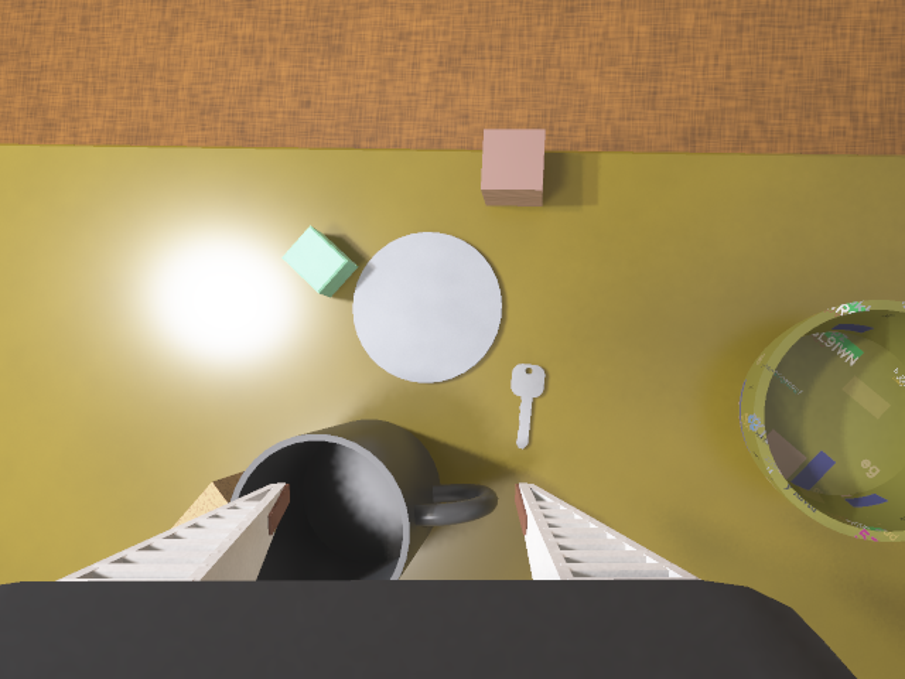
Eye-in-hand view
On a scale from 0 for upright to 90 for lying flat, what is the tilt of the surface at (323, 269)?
About 90°
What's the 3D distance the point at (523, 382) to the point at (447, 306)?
About 63 mm
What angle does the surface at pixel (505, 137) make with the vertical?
About 90°
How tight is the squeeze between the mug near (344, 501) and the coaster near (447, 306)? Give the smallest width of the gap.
About 27 mm
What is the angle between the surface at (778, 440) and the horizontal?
About 0°
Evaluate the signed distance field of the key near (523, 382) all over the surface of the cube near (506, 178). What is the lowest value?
About 92 mm
